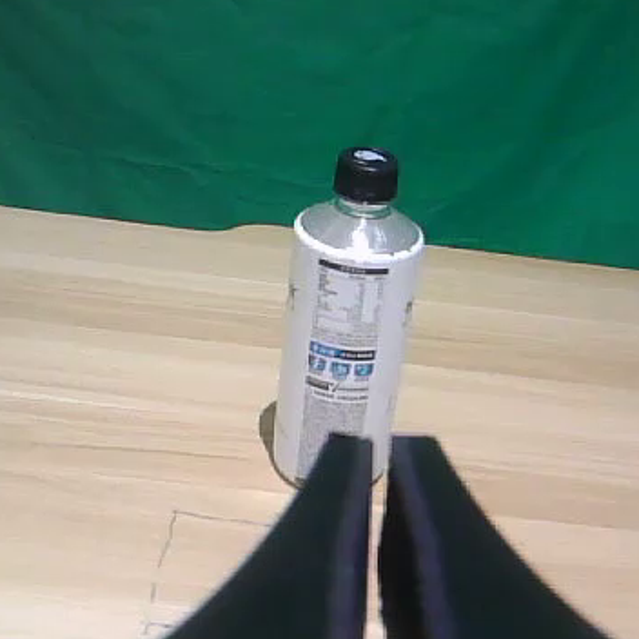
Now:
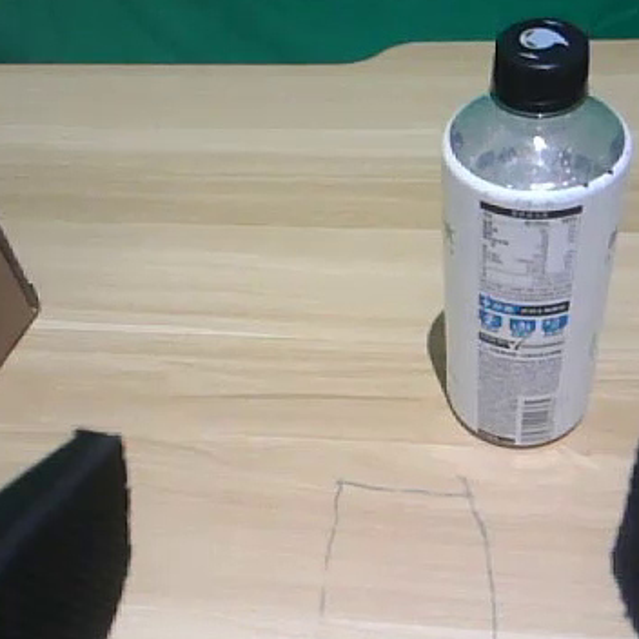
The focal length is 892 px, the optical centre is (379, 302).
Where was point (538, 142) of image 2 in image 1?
[362, 223]
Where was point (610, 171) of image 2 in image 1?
[409, 250]
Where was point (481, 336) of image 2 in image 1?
[308, 380]
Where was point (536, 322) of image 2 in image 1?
[350, 366]
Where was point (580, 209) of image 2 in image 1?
[386, 271]
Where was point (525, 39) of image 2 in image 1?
[358, 154]
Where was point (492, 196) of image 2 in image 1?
[328, 255]
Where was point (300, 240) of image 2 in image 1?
[156, 344]
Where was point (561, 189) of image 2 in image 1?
[375, 254]
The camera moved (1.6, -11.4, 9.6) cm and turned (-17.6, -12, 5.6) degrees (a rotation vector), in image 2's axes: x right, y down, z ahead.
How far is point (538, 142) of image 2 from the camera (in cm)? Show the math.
Match in image 1: (362, 223)
Lens distortion: small
With the camera's turn undone = (362, 223) rotated by (17.6, 12, -5.6) degrees = (535, -83)
Shift in y = -83 - 142 = -225 px
Pixels from centre = -83 - 302 = -385 px
Depth = (focal length * move down - pixels from centre * move ahead) / shift = (892 * (-11.4) - (-385) * 9.6) / (-225) = (-10168.8 - (-3696)) / (-225) = -6472.8 / (-225) = 28.8 cm
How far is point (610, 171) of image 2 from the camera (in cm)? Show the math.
Match in image 1: (409, 250)
Lens distortion: small
With the camera's turn undone = (409, 250) rotated by (17.6, 12, -5.6) degrees = (590, -59)
Shift in y = -59 - 171 = -230 px
Pixels from centre = -59 - 302 = -361 px
Depth = (focal length * move down - pixels from centre * move ahead) / shift = (892 * (-11.4) - (-361) * 9.6) / (-230) = (-10168.8 - (-3465.6)) / (-230) = -6703.2 / (-230) = 29.1 cm
